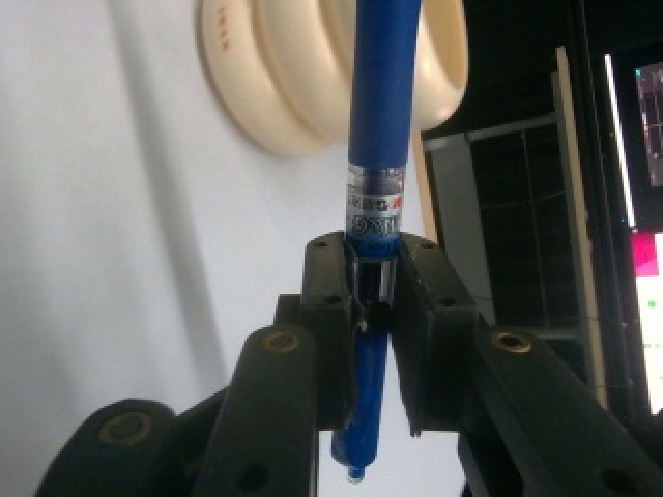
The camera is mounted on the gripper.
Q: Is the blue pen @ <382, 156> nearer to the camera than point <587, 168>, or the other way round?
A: The blue pen @ <382, 156> is the nearer one.
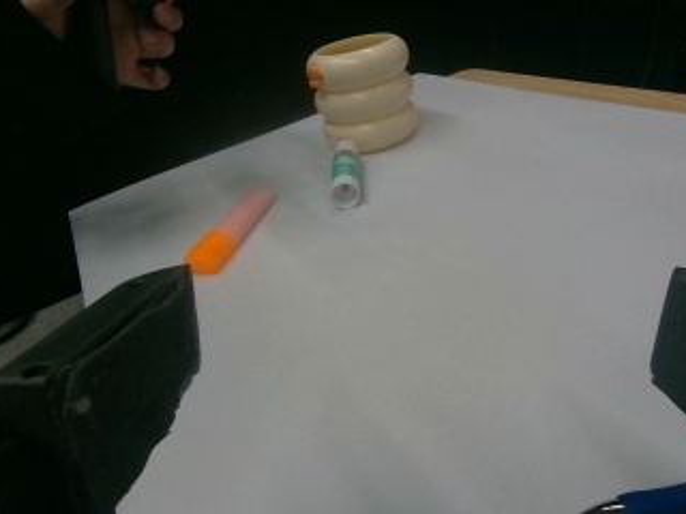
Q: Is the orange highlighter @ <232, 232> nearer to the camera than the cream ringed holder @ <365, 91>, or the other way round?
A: The orange highlighter is the nearer one.
